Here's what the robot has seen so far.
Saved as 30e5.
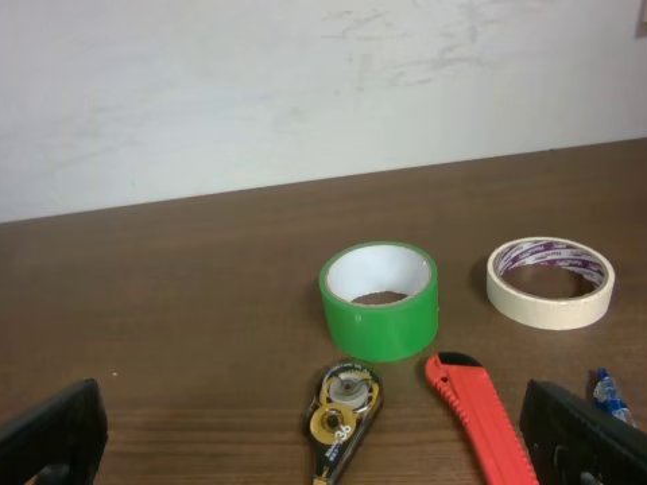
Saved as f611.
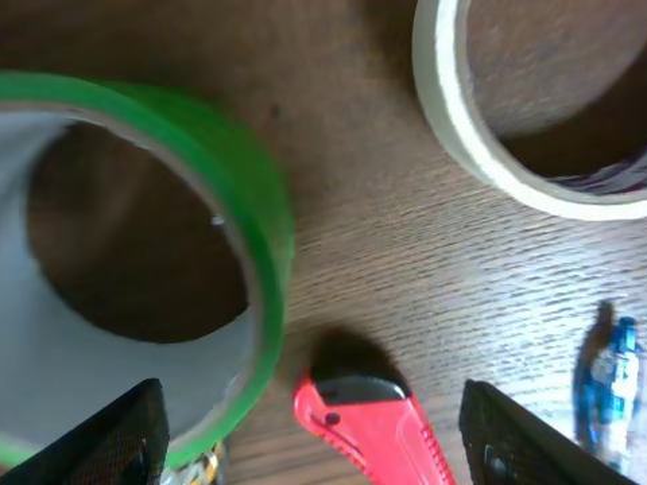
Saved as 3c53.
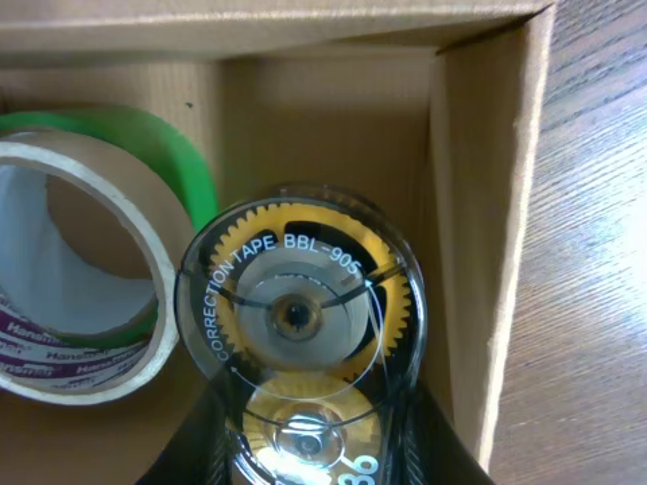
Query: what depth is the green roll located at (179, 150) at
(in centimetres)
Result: Close to 17.8 cm.
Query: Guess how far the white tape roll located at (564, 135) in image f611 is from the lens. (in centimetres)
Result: 12.6 cm, roughly.
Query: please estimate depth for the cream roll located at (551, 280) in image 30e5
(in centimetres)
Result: I'd estimate 36.8 cm.
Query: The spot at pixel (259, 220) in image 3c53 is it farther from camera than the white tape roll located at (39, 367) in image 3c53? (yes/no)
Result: no
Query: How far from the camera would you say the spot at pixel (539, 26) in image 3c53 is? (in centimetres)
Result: The camera is 8.1 cm from the spot at pixel (539, 26) in image 3c53.
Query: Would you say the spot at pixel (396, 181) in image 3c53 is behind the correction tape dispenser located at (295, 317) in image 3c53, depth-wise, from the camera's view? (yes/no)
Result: yes
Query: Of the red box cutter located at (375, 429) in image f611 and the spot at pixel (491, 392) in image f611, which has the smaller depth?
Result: The spot at pixel (491, 392) in image f611 is the nearer one.
